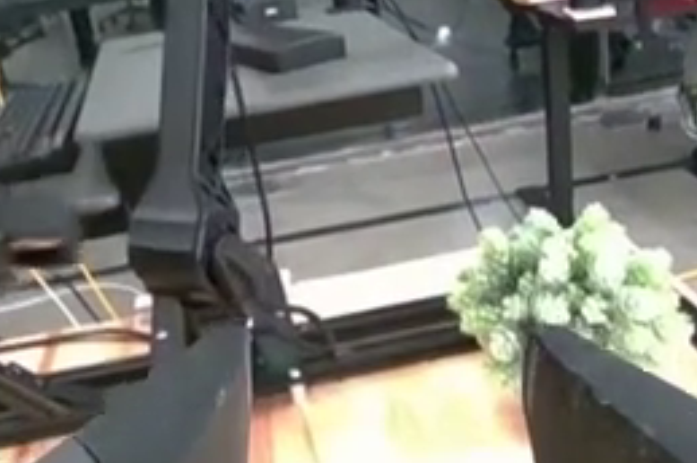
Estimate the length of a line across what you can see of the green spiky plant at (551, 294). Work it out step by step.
Actual size ≈ 14.5 cm
Opposite edges: (450, 302), (673, 285)
Apparent size = sqrt((673 - 450)^2 + (302 - 285)^2) = 224 px
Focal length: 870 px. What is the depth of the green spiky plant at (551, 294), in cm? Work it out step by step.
Distance = focal length * actual size / apparent size = 870 * 14.5 / 224 = 56.3 cm
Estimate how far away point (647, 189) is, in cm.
304.7
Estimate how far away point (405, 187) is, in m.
3.372
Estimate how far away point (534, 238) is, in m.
0.590
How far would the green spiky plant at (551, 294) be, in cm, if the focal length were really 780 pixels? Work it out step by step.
Distance = focal length * actual size / apparent size = 780 * 14.5 / 224 = 50.5 cm
